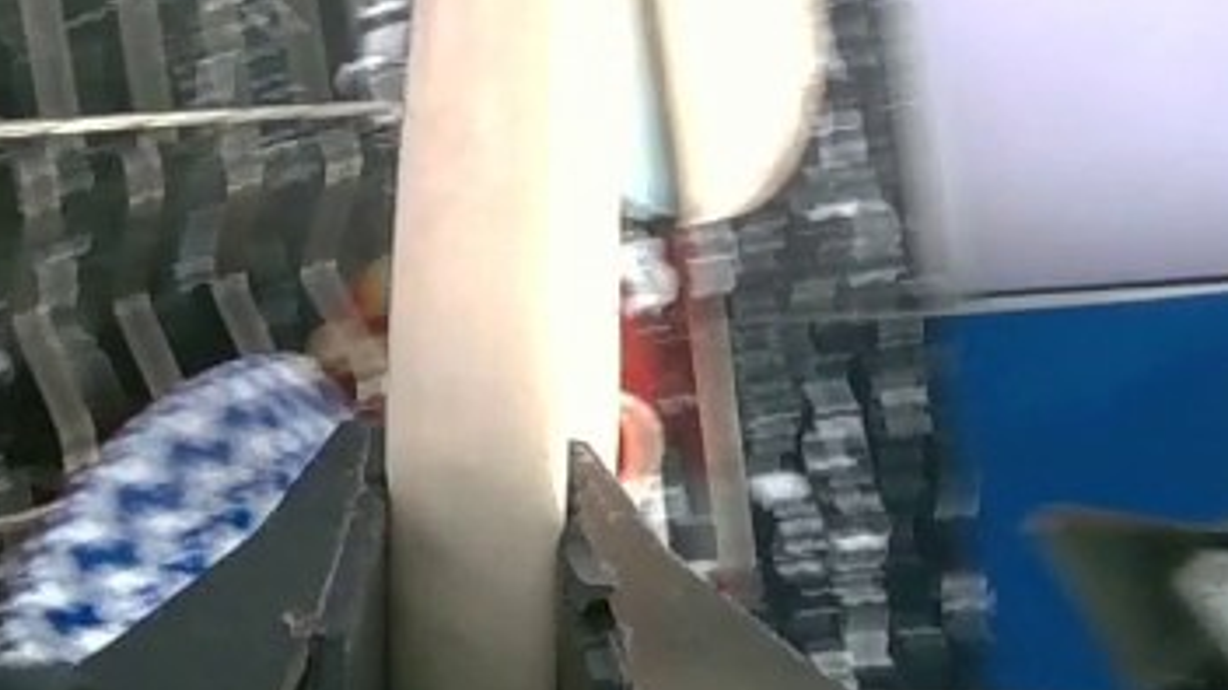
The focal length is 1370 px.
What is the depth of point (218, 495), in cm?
32.1
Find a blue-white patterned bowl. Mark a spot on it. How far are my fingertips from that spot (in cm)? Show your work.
Where the fingertips would meet: pixel (480, 449), depth ≈ 14.9 cm
Blue-white patterned bowl: pixel (201, 467), depth ≈ 32.2 cm
Ahead = object depth − fingertip depth = 32.2 − 14.9 = 17.3 cm
Right of the fingertips ≈ -6.8 cm
Down from the fingertips ≈ 2.7 cm
Straight-line distance = √(ahead² + right² + down²) = √(17.3² + (-6.8)² + 2.7²) = 18.8 cm
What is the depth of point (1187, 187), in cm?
77.5
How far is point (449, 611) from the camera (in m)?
0.12
